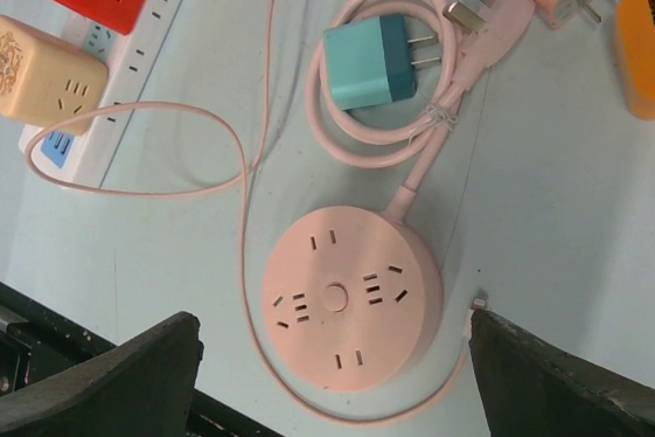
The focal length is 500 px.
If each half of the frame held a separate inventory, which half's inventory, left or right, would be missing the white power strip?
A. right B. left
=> A.
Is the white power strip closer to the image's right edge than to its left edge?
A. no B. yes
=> A.
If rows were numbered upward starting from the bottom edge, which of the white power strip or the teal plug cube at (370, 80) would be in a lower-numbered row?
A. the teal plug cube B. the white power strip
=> B.
